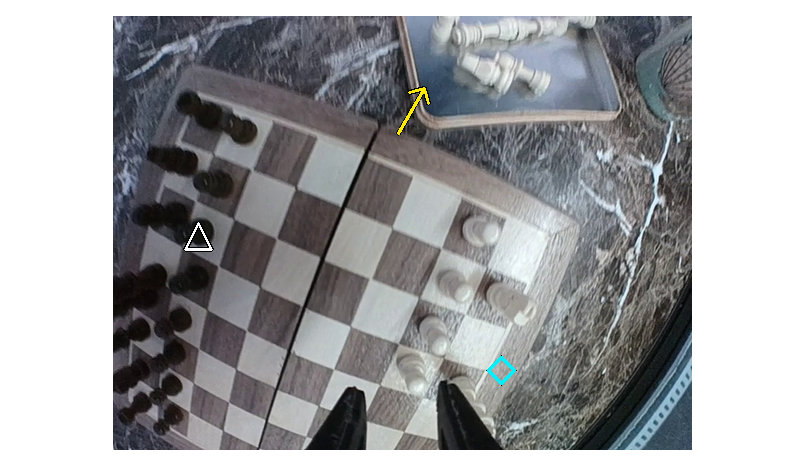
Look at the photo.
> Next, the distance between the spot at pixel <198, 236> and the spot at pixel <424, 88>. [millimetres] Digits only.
168
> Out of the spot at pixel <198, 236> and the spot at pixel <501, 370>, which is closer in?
spot at pixel <198, 236>
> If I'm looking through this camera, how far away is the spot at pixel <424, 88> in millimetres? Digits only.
191
